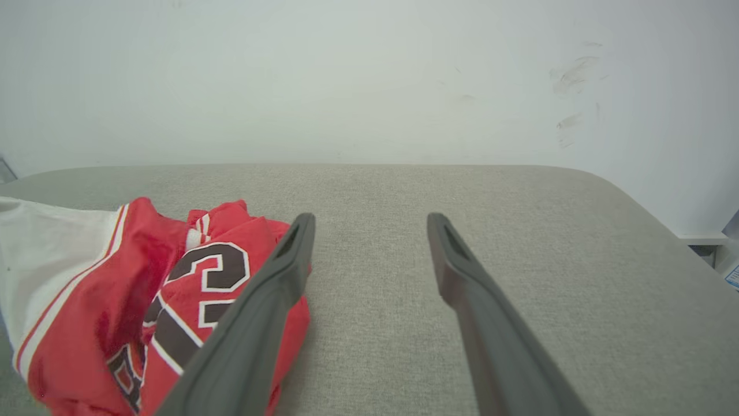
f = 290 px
1. What distance separates pixel <650, 32> from the camera? Reply in plain English.
The depth is 0.470 m.
2. Depth to pixel <70, 89>, please. Reply in plain English.
I'd estimate 0.604 m.
3. From where this photo was taken, how far away is pixel <140, 77>? Reply in plain English.
I'd say 0.579 m.
4. What's the z-distance of pixel <557, 175> from the camera? Reply in plain English.
Close to 0.428 m.
5. Please report the distance between the lens and pixel <59, 317>. Reply in plain English.
0.159 m or so.
6. From the camera's viewpoint, is pixel <682, 270> closer in than pixel <315, 169>?
yes
7. Not the pixel distance, the real one: how far is pixel <557, 175> from pixel <59, 317>? Reply in plain English.
Approximately 0.558 m.
8. what's the real distance pixel <682, 270> to pixel <70, 89>
Reply in plain English.
Roughly 1.095 m in a straight line.
